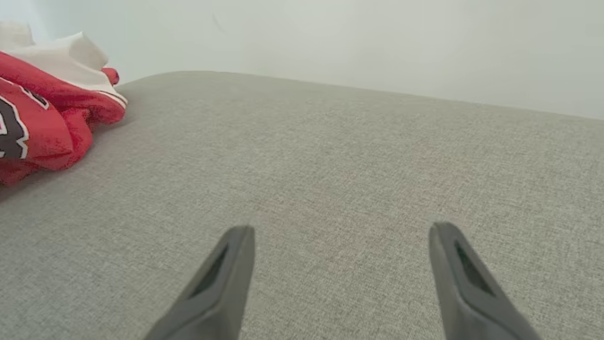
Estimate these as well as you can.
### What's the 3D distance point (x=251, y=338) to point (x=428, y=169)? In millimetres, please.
145

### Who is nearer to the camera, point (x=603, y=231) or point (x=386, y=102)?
point (x=603, y=231)

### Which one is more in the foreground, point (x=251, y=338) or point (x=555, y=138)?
point (x=251, y=338)

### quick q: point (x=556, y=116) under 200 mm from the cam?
No.

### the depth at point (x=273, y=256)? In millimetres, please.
219

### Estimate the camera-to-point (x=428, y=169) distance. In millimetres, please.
261

